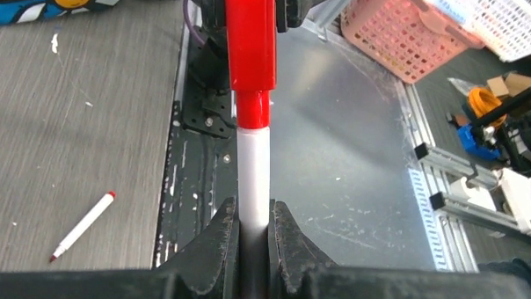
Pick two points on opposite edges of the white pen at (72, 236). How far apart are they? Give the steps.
Physical size ≈ 8.7 cm
Edge pixels: (49, 261), (114, 192)
Apparent size = sqrt((114 - 49)^2 + (261 - 192)^2) = 95 px
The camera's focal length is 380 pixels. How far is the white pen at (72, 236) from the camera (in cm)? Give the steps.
Depth = focal length * physical size / apparent size = 380 * 8.7 / 95 = 34.8 cm
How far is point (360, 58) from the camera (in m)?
0.855
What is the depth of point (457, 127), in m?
3.073
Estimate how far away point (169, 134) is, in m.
0.476
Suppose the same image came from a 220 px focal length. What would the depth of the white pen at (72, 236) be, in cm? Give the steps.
Depth = focal length * physical size / apparent size = 220 * 8.7 / 95 = 20.1 cm
